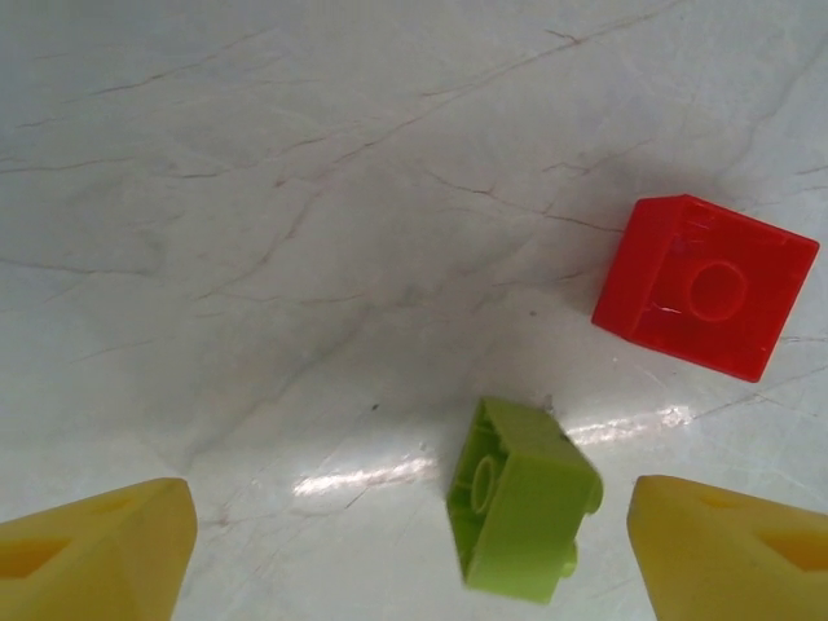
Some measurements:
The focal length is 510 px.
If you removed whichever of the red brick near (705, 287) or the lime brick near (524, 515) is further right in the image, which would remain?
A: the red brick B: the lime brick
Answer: B
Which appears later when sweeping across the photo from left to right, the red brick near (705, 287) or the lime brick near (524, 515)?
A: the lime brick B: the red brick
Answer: B
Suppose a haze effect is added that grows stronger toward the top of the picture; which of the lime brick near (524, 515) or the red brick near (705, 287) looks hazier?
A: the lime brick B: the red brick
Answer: B
